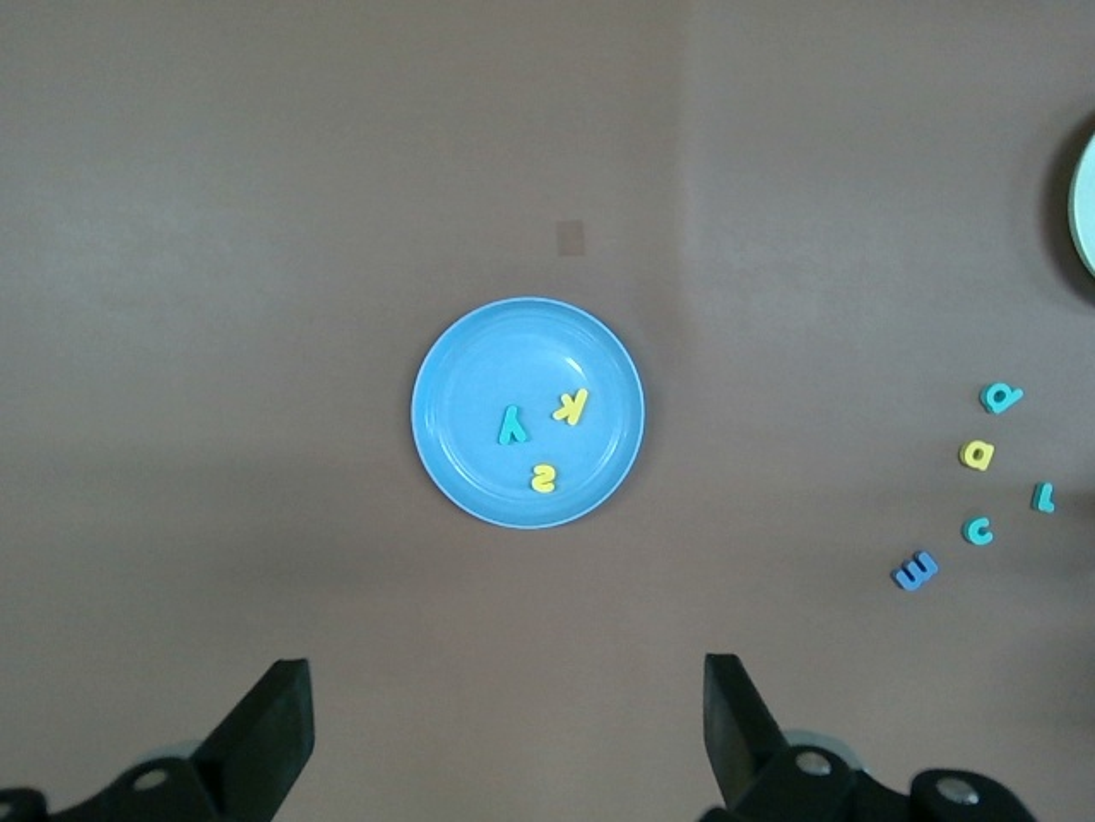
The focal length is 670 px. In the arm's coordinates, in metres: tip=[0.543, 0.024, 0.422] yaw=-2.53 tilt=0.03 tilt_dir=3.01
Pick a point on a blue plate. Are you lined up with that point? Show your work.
Blue plate: at (522, 454)
Going straight down, the gripper lands at: (529, 435)
Offset right in the image ~ -0.006 m
Offset up in the image ~ -0.018 m
Image right, in the arm's axes = (cos(yaw), sin(yaw)) = (cos(-2.53), sin(-2.53)) = (-0.819, -0.574)
Image up, in the arm's axes = (-sin(yaw), cos(yaw)) = (0.574, -0.819)
Move = offset right * image right + offset up * image up = -0.006 * (-0.819, -0.574) + (-0.018) * (0.574, -0.819) = (-0.005, 0.018) m
New position = tip + move = (0.543, 0.024) + (-0.005, 0.018) = (0.538, 0.042) m
Length of the move = sqrt((-0.005)**2 + 0.018**2) = 0.019 m
Lined up (within 0.02 m)? 0.019 < 0.02, so yes
